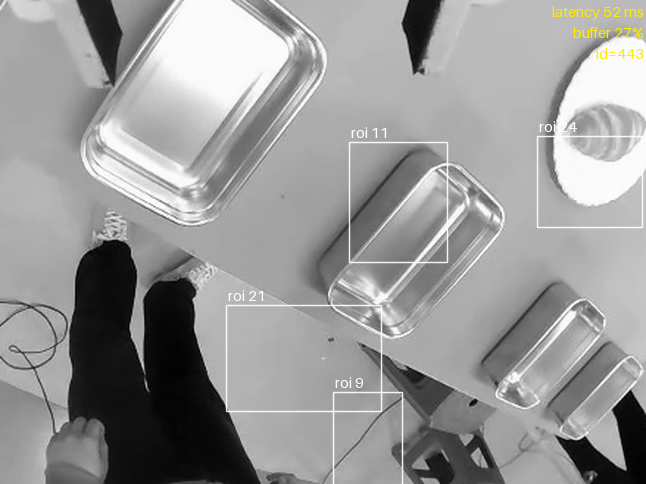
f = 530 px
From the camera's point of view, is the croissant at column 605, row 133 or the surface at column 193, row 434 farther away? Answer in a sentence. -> The surface at column 193, row 434 is further.
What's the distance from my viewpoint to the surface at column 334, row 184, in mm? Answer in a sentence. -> It's roughly 508 millimeters from the lens.
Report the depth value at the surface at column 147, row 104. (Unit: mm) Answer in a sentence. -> The camera is 412 millimeters from the surface at column 147, row 104.
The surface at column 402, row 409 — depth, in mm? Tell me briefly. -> Approximately 2243 millimeters.
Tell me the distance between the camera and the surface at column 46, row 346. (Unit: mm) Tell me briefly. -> Close to 1455 millimeters.
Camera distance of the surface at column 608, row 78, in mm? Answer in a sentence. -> The depth is 554 millimeters.
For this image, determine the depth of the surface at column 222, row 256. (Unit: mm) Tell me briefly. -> About 506 millimeters from the camera.
